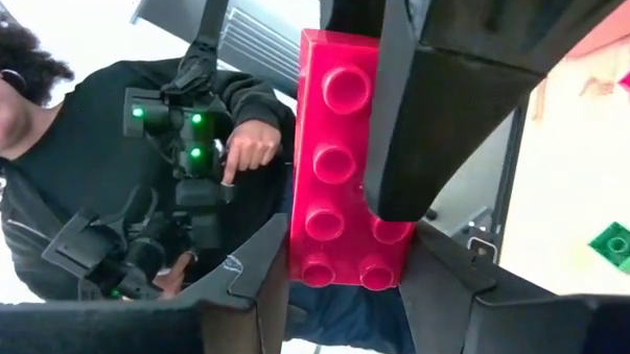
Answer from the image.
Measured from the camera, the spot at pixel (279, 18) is 3.317 m away.
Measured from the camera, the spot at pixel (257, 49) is 3.330 m away.
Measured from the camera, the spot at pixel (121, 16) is 2.636 m away.
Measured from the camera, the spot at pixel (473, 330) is 0.062 m away.
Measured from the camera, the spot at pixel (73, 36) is 2.536 m away.
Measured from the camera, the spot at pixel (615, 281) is 0.303 m away.
